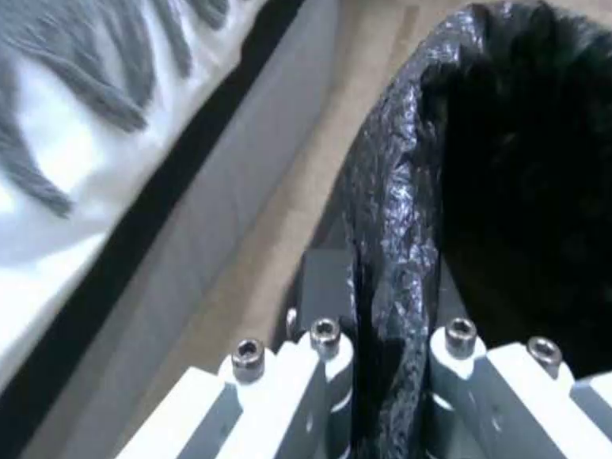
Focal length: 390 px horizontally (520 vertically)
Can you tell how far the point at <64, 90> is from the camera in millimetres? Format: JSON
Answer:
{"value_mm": 315}
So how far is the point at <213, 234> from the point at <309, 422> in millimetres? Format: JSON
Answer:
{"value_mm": 613}
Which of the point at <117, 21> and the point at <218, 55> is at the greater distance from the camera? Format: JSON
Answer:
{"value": "point at <218, 55>"}
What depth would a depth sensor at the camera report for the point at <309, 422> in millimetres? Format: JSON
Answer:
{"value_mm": 80}
